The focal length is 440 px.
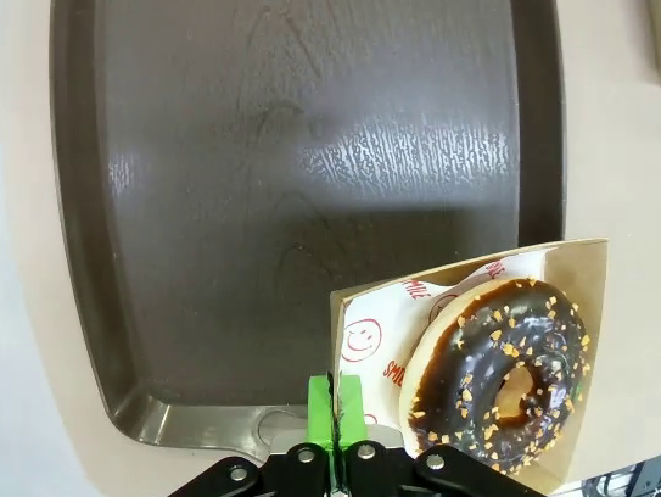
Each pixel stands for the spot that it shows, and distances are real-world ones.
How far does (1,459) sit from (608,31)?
0.610 meters

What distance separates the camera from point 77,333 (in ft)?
0.881

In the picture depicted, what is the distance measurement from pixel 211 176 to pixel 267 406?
0.503ft

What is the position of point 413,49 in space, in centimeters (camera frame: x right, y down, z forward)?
(4.6, -11.2, 22.9)

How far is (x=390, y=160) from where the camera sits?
243 mm

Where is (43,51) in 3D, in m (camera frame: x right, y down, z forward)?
(-0.188, -0.131, 0.225)

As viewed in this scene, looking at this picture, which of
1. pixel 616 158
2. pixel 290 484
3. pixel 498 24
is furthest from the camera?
pixel 616 158

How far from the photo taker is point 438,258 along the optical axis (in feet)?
0.840

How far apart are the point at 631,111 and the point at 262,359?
11.69 inches

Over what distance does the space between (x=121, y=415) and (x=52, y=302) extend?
92 millimetres

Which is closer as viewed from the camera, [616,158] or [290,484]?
[290,484]

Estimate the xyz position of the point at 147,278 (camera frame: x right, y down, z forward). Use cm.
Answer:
(-11.4, 1.8, 25.8)

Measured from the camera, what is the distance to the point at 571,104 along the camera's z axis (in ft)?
0.780

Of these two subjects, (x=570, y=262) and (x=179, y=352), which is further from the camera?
(x=179, y=352)

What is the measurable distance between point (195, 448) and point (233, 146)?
0.636ft

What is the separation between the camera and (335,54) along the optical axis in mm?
229

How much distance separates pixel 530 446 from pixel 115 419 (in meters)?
0.249

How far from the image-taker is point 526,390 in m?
0.164

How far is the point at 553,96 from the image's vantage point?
0.214m

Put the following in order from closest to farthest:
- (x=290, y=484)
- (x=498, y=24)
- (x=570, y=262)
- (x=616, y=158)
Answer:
1. (x=290, y=484)
2. (x=570, y=262)
3. (x=498, y=24)
4. (x=616, y=158)

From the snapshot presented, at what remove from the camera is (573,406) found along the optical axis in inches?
6.76

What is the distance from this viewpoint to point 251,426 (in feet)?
0.890

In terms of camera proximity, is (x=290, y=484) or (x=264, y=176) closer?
(x=290, y=484)
